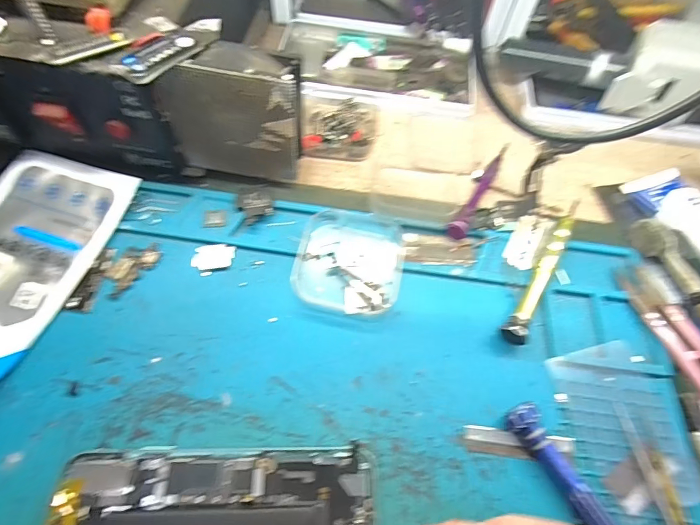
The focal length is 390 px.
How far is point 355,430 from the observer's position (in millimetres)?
207

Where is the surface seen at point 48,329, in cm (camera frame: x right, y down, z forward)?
(-17.1, 3.8, 22.0)

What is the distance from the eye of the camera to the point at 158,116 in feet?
0.766

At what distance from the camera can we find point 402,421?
8.31 inches

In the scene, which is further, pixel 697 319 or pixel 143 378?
pixel 697 319

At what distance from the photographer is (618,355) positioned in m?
0.234

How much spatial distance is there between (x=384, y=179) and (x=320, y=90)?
99mm

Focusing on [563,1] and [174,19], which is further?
[563,1]

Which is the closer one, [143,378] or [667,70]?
[143,378]

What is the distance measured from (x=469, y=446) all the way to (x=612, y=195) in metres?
0.227

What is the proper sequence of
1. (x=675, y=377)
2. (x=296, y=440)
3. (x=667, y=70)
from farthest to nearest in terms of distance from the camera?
(x=667, y=70) → (x=675, y=377) → (x=296, y=440)

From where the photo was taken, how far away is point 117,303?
0.763 feet

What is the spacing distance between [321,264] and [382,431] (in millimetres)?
103

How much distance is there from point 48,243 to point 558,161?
37.2 cm

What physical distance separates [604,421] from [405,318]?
12.2 centimetres

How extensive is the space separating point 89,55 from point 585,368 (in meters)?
0.327

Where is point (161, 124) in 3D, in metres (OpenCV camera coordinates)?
(-0.116, -0.085, 0.240)

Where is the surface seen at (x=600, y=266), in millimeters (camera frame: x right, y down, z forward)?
(172, 3, 266)

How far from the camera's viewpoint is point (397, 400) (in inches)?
8.50

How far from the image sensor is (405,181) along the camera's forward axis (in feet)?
0.976

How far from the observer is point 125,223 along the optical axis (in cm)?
25.4

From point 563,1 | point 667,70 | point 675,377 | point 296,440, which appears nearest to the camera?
point 296,440

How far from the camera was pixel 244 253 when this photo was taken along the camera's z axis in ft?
0.830
